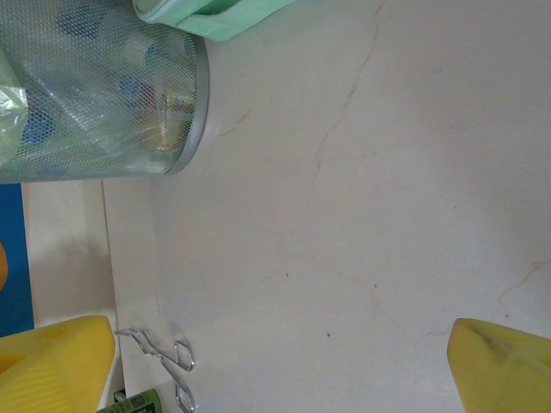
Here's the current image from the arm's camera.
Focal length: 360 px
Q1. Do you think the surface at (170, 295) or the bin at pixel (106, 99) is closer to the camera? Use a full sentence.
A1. Between the surface at (170, 295) and the bin at pixel (106, 99), the lens is nearest to the bin at pixel (106, 99).

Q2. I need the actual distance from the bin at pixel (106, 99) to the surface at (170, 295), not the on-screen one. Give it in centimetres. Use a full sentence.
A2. In the real scene, the bin at pixel (106, 99) and the surface at (170, 295) are separated by 29.2 cm, point to point.

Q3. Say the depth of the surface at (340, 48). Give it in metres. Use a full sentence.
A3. The range from the camera to the surface at (340, 48) is 0.274 m.

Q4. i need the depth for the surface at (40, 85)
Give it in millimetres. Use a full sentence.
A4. Along the camera's viewing axis, the surface at (40, 85) is 288 mm out.

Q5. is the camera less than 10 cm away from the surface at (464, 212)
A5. no

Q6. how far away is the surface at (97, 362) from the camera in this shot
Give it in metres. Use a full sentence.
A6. Seen from the camera, the surface at (97, 362) lies at a depth of 0.087 m.

